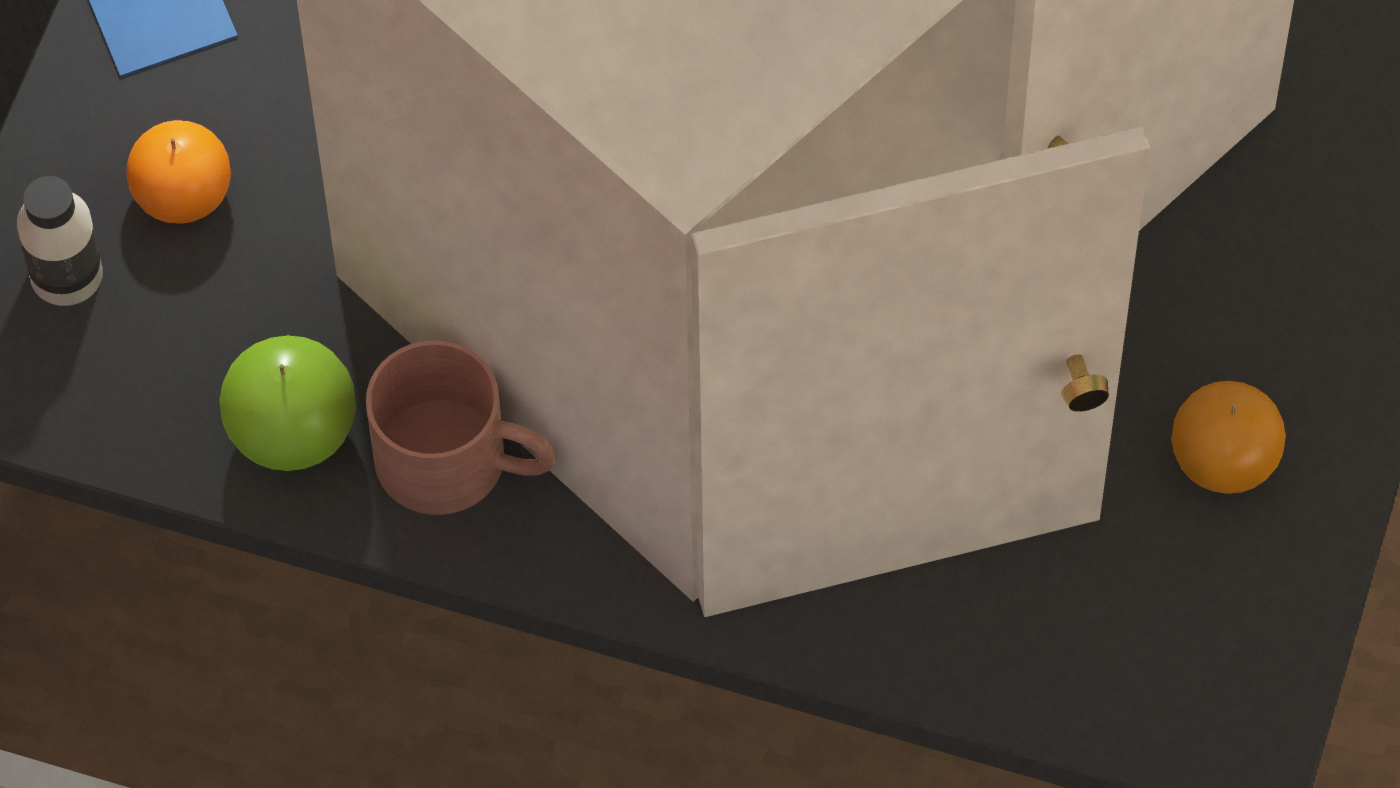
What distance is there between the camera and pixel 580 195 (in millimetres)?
2806

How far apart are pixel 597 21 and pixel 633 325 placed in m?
0.188

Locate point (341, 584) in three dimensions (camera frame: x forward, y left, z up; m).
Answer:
(3.818, 0.265, -0.141)

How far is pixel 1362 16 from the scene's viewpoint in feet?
10.878

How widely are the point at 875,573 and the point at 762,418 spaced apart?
25.1 centimetres

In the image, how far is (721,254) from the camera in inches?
107.38

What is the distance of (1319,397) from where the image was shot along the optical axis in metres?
3.187

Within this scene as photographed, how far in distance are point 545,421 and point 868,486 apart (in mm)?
216

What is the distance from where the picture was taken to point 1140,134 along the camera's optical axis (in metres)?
2.753

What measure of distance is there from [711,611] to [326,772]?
70.8 cm

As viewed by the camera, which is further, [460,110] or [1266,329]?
[1266,329]

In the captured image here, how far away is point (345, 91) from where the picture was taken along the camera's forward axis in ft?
9.800

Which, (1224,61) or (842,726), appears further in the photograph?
(842,726)

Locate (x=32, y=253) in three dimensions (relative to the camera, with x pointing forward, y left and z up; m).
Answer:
(3.174, 0.411, 0.086)

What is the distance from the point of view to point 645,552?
10.276 feet

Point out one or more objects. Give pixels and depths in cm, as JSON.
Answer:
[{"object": "bottle", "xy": [58, 242], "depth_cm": 316.2}]

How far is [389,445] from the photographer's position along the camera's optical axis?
10.142ft

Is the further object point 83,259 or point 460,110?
point 83,259
